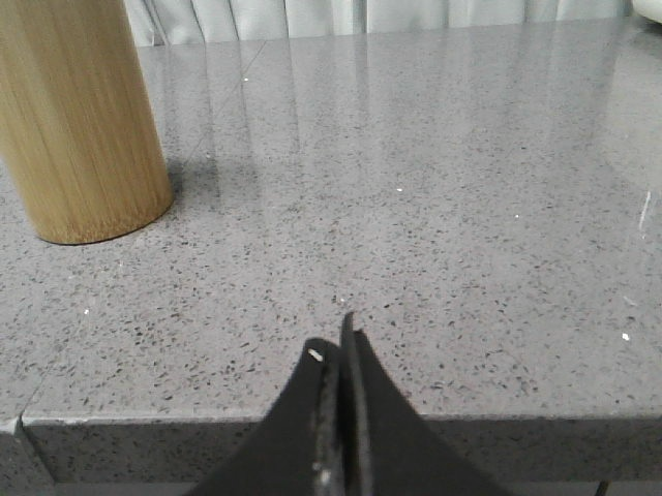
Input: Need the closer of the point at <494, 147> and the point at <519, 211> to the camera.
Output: The point at <519, 211>.
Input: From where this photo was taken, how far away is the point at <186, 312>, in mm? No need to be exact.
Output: Approximately 226 millimeters.
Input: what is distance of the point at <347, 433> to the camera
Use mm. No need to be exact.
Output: Approximately 93 millimeters.
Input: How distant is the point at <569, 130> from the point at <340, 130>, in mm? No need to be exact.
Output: Approximately 167 millimeters.
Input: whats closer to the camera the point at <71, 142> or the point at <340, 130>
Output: The point at <71, 142>.
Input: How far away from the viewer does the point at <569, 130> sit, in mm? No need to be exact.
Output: Approximately 370 millimeters.
